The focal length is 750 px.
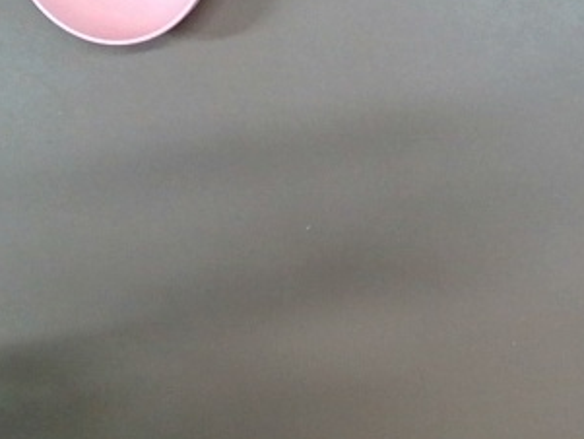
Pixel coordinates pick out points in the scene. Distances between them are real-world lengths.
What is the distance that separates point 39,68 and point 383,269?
293 millimetres

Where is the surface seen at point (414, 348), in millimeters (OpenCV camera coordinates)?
(94, 99, 572)

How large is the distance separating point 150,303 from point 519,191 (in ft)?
0.976

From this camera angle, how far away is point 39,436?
66.4 cm

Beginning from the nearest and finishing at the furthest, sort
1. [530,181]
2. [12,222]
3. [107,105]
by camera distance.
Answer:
[530,181] < [107,105] < [12,222]

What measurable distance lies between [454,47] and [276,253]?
0.202 meters

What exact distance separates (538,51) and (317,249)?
0.712 feet

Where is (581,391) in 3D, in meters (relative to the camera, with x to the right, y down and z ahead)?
(0.220, 0.132, 0.550)

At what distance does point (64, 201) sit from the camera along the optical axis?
60.8 centimetres

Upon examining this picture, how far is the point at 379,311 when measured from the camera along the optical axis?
1.874ft

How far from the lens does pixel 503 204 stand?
530 millimetres

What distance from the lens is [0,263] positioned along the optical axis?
63.3 cm

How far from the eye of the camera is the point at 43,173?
0.607 metres

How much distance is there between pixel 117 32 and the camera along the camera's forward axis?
52.8 cm

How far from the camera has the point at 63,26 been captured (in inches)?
20.53

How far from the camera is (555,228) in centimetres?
52.5

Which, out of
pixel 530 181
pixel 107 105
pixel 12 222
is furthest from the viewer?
pixel 12 222

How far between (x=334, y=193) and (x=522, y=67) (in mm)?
164

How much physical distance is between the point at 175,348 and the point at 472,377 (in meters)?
0.234

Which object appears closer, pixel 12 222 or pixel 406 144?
pixel 406 144

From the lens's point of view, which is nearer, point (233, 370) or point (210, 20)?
point (210, 20)

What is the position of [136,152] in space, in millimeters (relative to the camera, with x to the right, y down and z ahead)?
(-113, -50, 585)
